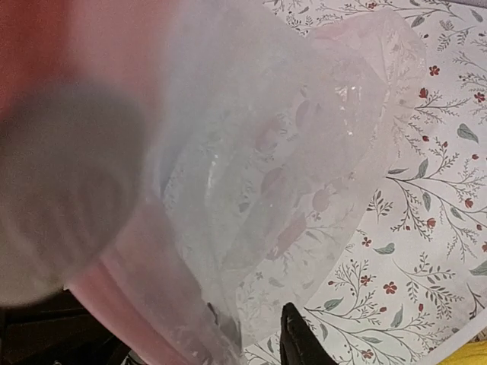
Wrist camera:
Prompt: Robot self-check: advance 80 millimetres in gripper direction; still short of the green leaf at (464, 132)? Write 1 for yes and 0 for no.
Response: 1

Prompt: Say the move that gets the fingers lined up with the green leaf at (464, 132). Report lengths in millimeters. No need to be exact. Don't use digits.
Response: Right: two hundred sixty-six millimetres, up: forty-two millimetres

